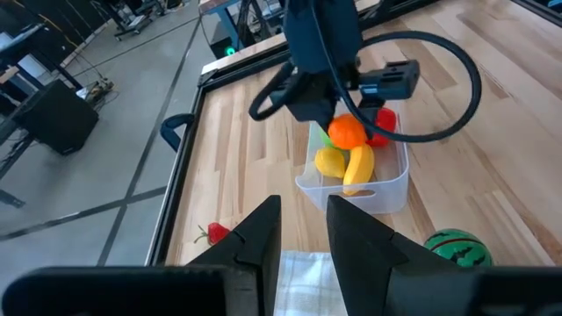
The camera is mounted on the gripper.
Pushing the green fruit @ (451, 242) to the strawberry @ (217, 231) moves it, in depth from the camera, farther
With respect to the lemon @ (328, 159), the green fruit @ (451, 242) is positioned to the right in the frame.
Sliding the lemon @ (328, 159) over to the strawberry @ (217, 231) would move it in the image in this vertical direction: down.
